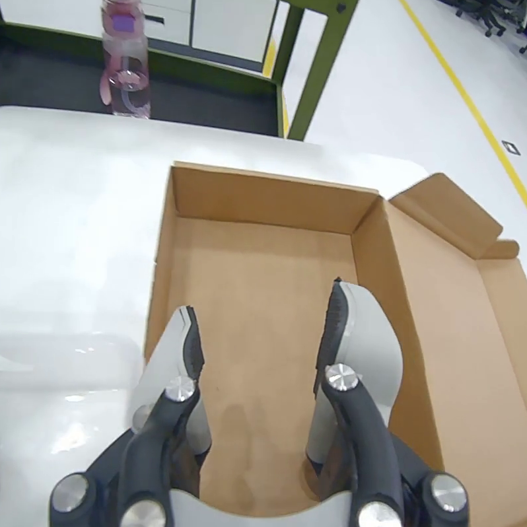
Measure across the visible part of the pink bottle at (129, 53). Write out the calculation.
Actual size ≈ 7.6 cm
Edges: (104, 53), (147, 53)
Apparent size = 147 − 104 = 43 px
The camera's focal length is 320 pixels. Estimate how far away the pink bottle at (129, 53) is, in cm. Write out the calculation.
Depth = focal length × actual size ÷ apparent size = 320 × 7.6 ÷ 43 = 56.6 cm
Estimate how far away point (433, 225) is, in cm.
36.7
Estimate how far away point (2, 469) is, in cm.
22.4
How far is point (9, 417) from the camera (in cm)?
23.9
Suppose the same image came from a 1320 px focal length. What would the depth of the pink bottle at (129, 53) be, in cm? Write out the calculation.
Depth = focal length × actual size ÷ apparent size = 1320 × 7.6 ÷ 43 = 233.3 cm
